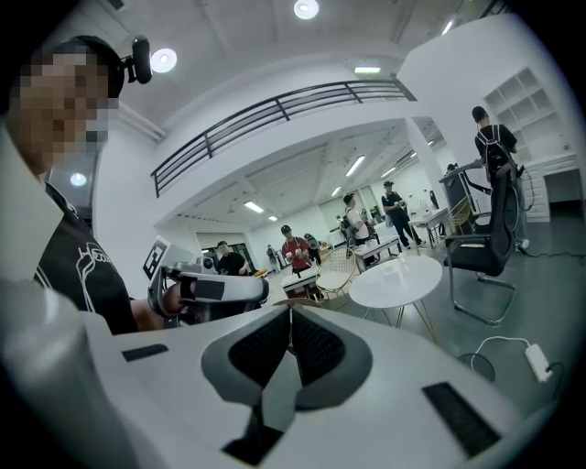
Operator: the depth at the spot at (187, 170)?
Robot: Approx. 219 centimeters.
Operator: Of the spot at (396, 282) and the spot at (351, 149), is the latter farther from the camera? Reply YES or NO.
Robot: YES.
Operator: Tell me how far into the scene the spot at (330, 308) sits, measured from the camera.
Robot: Approx. 170 centimeters.
Operator: Of the spot at (282, 188) and the spot at (246, 301), which one is farther from the camera?
Robot: The spot at (282, 188).
Operator: Are the camera and the spot at (203, 231) separated by more than 200 centimeters? Reply YES or NO.
Robot: YES.
